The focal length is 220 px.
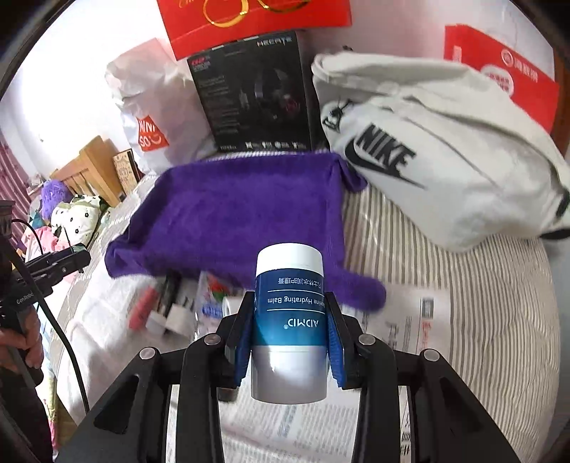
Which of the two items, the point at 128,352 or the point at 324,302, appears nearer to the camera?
the point at 324,302

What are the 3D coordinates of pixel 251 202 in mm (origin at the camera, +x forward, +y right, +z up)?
(319, -57, 59)

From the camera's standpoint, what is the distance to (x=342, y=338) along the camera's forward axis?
2.94 inches

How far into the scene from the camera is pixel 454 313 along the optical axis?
179 millimetres

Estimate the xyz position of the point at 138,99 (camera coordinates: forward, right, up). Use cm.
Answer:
(25.6, -27.0, 25.4)

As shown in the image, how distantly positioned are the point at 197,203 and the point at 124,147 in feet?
2.249

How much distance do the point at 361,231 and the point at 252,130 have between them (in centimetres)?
28.5

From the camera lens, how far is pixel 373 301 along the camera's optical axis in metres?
0.191

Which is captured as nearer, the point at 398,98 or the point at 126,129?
the point at 398,98

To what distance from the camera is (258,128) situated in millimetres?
372

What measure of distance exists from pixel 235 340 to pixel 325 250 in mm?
160

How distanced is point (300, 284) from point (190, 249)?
23.6 centimetres

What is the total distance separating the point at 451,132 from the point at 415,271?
0.159m

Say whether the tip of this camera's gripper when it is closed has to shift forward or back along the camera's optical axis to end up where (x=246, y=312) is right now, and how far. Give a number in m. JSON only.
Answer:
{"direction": "back", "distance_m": 0.037}

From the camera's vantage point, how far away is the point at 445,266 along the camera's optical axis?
21.5 centimetres

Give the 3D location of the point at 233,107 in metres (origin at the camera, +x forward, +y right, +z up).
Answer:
(0.343, -0.105, 0.252)

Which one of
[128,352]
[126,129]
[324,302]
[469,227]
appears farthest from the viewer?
[126,129]

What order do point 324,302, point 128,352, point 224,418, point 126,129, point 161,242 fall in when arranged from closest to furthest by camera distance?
point 324,302 → point 224,418 → point 128,352 → point 161,242 → point 126,129

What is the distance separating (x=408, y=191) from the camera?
0.227 m

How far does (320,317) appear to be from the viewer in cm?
9.1

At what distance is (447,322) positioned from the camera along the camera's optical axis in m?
0.165

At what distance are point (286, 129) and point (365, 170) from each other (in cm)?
17.0

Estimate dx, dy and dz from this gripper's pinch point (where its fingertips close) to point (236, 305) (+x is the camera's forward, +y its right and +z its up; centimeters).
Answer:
(6.4, -5.0, -2.1)

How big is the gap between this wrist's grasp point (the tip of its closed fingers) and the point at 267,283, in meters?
0.038

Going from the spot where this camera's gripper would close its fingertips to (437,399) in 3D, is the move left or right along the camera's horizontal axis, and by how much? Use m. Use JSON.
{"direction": "right", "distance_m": 0.043}

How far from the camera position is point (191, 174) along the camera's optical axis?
37.3cm
